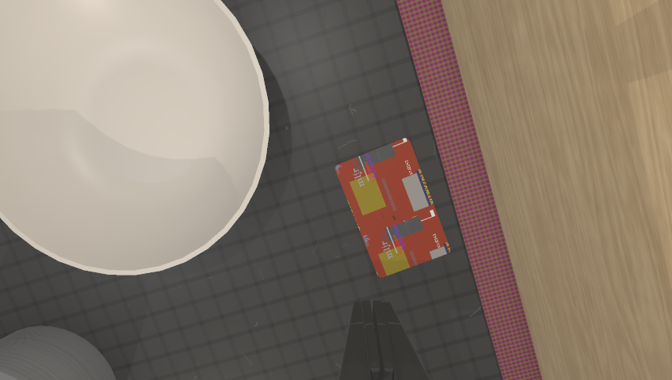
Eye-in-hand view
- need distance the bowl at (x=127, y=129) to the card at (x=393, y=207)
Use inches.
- 7 in
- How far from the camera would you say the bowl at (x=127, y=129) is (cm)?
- 23 cm
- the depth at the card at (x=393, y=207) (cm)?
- 23 cm
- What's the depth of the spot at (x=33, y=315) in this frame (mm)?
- 253 mm
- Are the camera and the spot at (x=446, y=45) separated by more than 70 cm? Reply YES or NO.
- YES
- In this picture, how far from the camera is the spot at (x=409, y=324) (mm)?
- 242 mm
